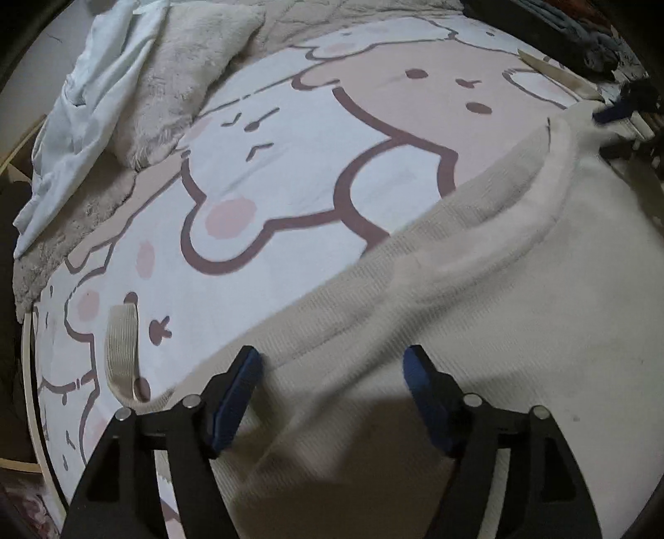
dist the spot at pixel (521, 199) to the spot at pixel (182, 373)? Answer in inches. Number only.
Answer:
9.4
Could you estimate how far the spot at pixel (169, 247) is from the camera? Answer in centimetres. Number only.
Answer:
18.6
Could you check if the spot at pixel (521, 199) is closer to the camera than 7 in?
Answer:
Yes.
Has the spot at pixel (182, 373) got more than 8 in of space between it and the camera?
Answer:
No.
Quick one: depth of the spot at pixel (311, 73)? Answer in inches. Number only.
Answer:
9.1
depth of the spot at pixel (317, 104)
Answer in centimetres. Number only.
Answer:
19.9
